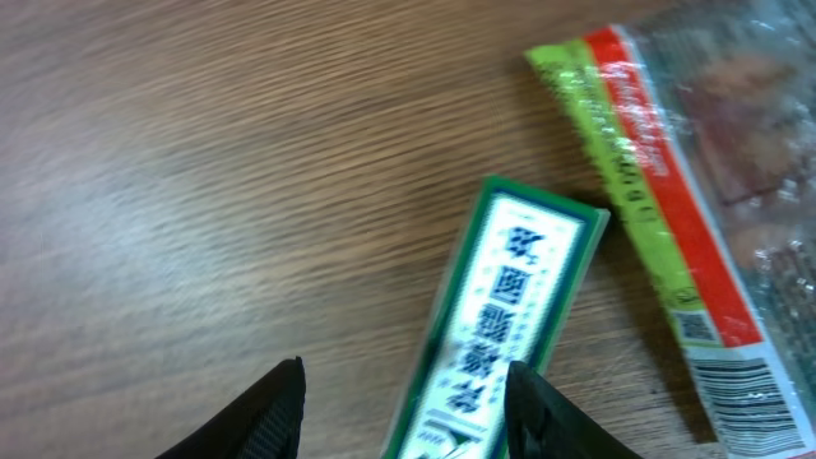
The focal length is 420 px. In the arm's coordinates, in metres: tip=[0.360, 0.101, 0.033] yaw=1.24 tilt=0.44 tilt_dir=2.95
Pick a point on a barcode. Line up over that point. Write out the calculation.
Barcode: at (755, 425)
Where the gripper would land: (413, 332)
Gap right in the picture ≈ 0.095 m
Gap up in the picture ≈ -0.018 m
Picture right, in the arm's axes = (cos(yaw), sin(yaw)) = (cos(1.24), sin(1.24)) = (0.325, 0.946)
Picture up, in the arm's axes = (-sin(yaw), cos(yaw)) = (-0.946, 0.325)
Move = gap right * picture right + gap up * picture up = 0.095 * (0.325, 0.946) + (-0.018) * (-0.946, 0.325) = (0.048, 0.084) m
Goal = tip + move = (0.360, 0.101) + (0.048, 0.084) = (0.408, 0.185) m
Distance to move = sqrt(0.048^2 + 0.084^2) = 0.097 m
Lined up before moving (within 0.02 m)? 0.097 >= 0.02, so no
